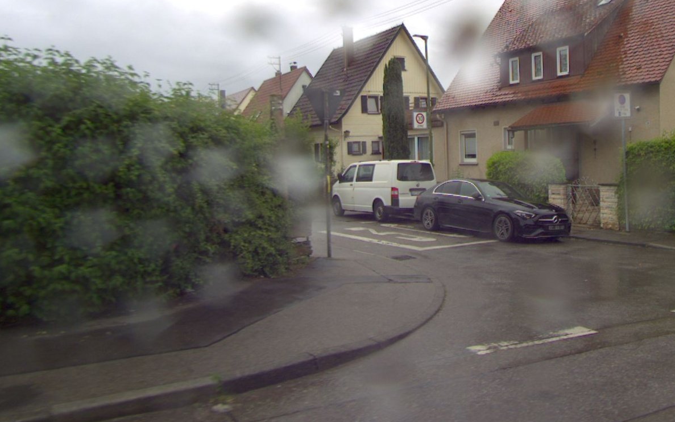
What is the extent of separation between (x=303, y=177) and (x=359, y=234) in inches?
197

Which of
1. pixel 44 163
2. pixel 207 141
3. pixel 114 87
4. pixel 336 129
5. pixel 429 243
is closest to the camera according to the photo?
pixel 44 163

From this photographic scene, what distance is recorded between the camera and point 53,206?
495cm

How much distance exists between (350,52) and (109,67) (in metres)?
32.9

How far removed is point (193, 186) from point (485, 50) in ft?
67.2

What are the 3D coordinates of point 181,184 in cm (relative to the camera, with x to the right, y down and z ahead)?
(-158, -26, 581)

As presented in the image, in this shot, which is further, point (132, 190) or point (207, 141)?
point (207, 141)

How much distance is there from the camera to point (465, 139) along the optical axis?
2343 centimetres

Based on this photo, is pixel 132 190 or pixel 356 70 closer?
pixel 132 190

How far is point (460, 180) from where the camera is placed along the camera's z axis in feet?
66.4

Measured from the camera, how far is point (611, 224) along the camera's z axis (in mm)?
14019

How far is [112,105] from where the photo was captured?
5023mm

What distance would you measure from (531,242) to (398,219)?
572 cm

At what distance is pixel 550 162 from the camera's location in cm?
1601

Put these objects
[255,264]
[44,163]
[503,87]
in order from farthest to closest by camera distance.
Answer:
[503,87]
[255,264]
[44,163]

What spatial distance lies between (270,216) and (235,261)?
906 millimetres

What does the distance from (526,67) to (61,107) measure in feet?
60.0

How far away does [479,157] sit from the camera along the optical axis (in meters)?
22.4

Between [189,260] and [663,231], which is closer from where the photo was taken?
[189,260]

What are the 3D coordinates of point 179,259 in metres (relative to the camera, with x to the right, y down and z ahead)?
(-1.63, 0.47, 6.03)

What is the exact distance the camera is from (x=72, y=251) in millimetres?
5138

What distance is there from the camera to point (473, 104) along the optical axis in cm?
2245

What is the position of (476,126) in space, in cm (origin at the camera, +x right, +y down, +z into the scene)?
(574, -332, 2245)
